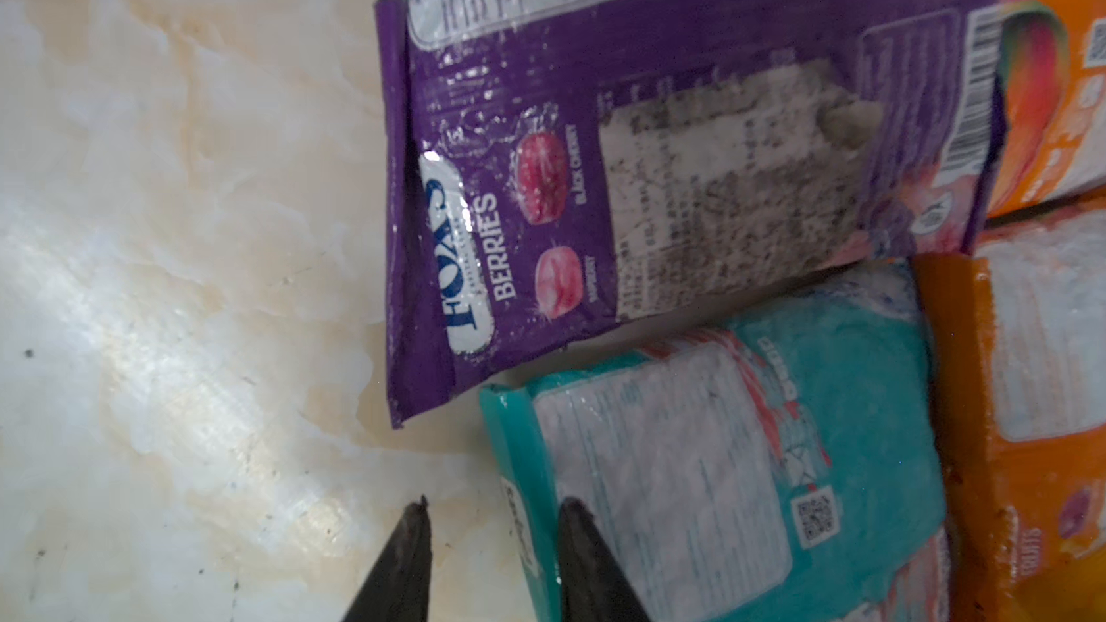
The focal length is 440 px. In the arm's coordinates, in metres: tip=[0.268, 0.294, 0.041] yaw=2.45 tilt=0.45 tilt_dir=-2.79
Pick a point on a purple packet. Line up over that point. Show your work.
Purple packet: pixel (629, 136)
Where the gripper would land: (461, 461)
Offset right in the image: about 0.029 m
Offset up in the image: about 0.077 m
Image right, in the arm's axes = (cos(yaw), sin(yaw)) = (cos(2.45), sin(2.45)) = (-0.770, 0.638)
Image up, in the arm's axes = (-sin(yaw), cos(yaw)) = (-0.638, -0.770)
Move = offset right * image right + offset up * image up = 0.029 * (-0.770, 0.638) + 0.077 * (-0.638, -0.770) = (-0.071, -0.041) m
New position = tip + move = (0.268, 0.294) + (-0.071, -0.041) = (0.197, 0.253) m
Distance to move = sqrt((-0.071)^2 + (-0.041)^2) = 0.082 m
Lined up before the move (within 0.02 m)? 0.082 >= 0.02, so no
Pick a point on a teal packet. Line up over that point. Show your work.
Teal packet: pixel (836, 445)
Where the gripper would land: (461, 461)
Offset right in the image: about 0.096 m
Offset up in the image: about 0.005 m
Image right, in the arm's axes = (cos(yaw), sin(yaw)) = (cos(2.45), sin(2.45)) = (-0.770, 0.638)
Image up, in the arm's axes = (-sin(yaw), cos(yaw)) = (-0.638, -0.770)
Move = offset right * image right + offset up * image up = 0.096 * (-0.770, 0.638) + 0.005 * (-0.638, -0.770) = (-0.077, 0.057) m
New position = tip + move = (0.268, 0.294) + (-0.077, 0.057) = (0.191, 0.351) m
Distance to move = sqrt((-0.077)^2 + 0.057^2) = 0.096 m
Lined up before the move (within 0.02 m)? 0.096 >= 0.02, so no
